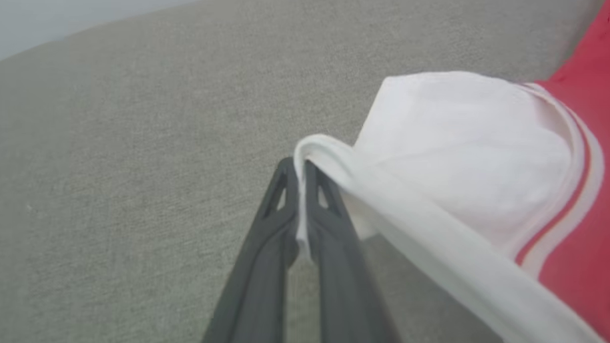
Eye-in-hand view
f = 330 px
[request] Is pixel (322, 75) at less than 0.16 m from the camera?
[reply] no
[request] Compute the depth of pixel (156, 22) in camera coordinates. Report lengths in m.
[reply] 0.333
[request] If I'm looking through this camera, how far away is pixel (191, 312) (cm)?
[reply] 15.5
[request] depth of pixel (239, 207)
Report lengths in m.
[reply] 0.179
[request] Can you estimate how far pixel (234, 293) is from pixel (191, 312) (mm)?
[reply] 106
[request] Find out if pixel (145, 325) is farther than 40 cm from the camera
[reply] no
